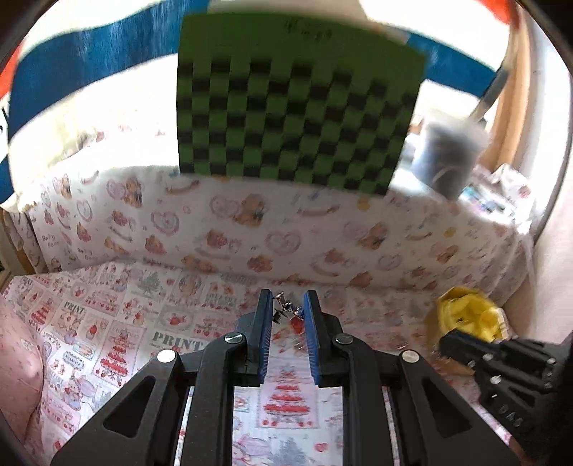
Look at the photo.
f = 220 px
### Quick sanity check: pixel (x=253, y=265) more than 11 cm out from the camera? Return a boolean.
True

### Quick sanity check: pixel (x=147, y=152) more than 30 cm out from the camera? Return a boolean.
False

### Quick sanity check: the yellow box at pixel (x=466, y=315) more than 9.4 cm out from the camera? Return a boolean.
True

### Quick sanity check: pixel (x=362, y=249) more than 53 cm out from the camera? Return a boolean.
False

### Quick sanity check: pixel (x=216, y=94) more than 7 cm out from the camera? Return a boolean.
True

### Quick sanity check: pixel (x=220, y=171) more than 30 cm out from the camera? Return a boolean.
False

